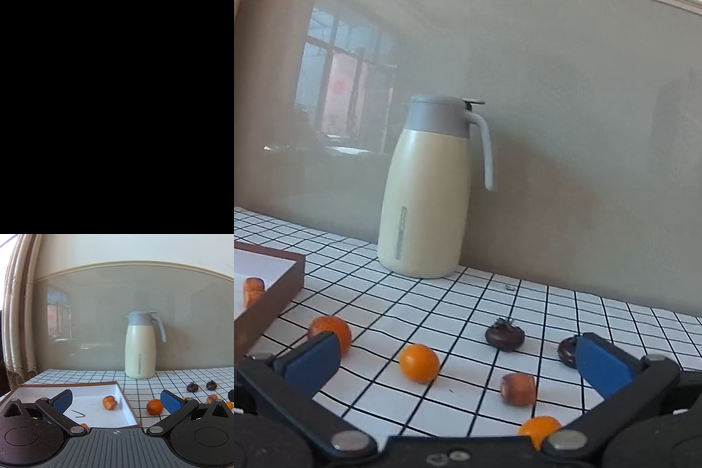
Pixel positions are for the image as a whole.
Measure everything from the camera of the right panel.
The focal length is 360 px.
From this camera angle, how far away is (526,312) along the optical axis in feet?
1.639

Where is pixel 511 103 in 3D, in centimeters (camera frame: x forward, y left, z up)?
(60.3, -7.4, 22.3)

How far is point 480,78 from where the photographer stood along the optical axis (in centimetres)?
60.7

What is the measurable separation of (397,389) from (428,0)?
0.655 metres

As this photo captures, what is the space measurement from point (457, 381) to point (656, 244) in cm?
44.1

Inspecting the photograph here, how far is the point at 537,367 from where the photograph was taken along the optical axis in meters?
0.368

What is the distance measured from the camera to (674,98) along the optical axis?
53.3 centimetres

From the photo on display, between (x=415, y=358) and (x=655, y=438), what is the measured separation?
0.275 meters

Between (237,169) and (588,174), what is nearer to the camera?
(588,174)

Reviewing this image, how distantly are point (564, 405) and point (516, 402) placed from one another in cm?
5.2

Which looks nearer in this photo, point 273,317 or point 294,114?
point 273,317

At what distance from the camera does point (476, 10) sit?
584 mm

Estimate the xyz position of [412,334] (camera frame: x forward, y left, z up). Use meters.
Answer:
(0.396, 0.061, -0.110)

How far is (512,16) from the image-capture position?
573mm

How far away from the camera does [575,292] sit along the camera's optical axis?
606 millimetres

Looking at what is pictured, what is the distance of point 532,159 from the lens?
0.611m

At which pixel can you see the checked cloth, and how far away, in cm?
[642,322], 51.5 cm

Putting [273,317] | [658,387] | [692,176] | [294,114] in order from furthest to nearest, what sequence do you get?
1. [294,114]
2. [692,176]
3. [273,317]
4. [658,387]
